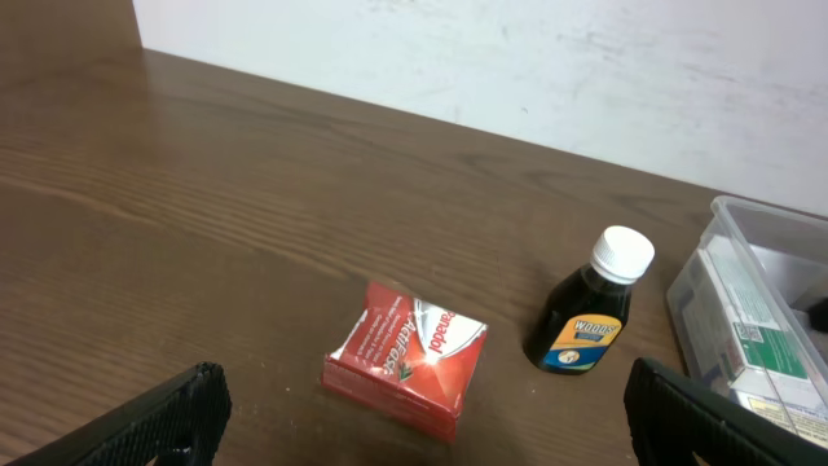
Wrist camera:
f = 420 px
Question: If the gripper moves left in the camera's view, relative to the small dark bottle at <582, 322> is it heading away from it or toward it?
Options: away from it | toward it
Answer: away from it

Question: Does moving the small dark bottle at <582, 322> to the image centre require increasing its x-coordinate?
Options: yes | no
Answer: no

